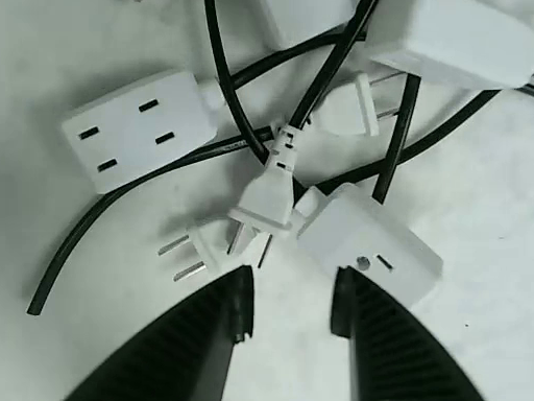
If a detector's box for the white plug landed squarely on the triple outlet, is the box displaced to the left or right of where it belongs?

Left.

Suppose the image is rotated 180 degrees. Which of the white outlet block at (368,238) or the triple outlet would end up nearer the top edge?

The white outlet block.

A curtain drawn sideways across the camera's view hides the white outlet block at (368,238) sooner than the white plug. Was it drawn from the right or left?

Right.

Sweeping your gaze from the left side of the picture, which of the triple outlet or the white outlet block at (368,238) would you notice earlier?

The triple outlet.

